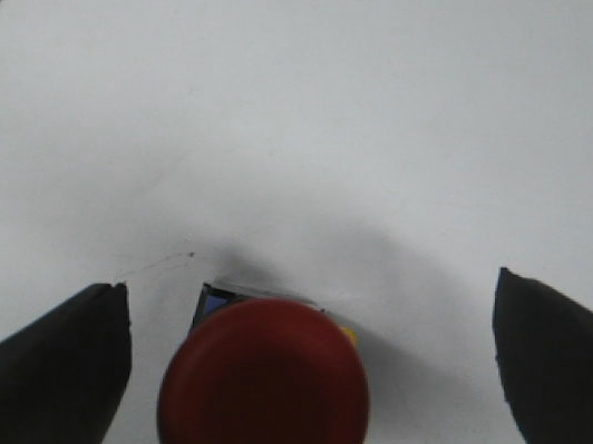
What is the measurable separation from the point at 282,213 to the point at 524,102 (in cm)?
9.5

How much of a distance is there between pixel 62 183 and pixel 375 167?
10.0 cm

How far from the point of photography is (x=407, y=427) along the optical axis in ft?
0.58

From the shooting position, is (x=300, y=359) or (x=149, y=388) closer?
(x=300, y=359)

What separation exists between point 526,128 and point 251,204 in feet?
0.33

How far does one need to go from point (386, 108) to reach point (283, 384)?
0.11 m

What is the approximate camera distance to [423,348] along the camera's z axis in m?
0.18

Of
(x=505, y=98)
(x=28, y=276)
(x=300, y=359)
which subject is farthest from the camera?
(x=505, y=98)

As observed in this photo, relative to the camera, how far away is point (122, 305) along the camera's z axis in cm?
10.5

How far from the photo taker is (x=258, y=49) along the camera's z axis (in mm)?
181

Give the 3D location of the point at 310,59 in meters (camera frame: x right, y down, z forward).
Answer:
(0.005, -0.055, 0.183)

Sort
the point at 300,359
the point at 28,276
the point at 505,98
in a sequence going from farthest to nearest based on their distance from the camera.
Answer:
1. the point at 505,98
2. the point at 28,276
3. the point at 300,359

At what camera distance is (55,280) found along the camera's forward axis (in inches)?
6.69

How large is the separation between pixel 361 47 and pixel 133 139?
0.08 metres

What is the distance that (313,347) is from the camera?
102 mm

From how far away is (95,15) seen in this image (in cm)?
17.5

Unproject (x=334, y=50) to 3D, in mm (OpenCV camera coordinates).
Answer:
(13, -59, 184)

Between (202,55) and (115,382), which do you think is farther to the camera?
(202,55)

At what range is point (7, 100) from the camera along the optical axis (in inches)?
6.73

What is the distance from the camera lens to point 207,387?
10.0 cm

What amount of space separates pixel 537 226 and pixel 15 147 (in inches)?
6.81

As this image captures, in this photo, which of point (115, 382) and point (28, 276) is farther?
point (28, 276)

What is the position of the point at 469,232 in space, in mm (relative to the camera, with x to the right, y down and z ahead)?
(59, 3, 186)
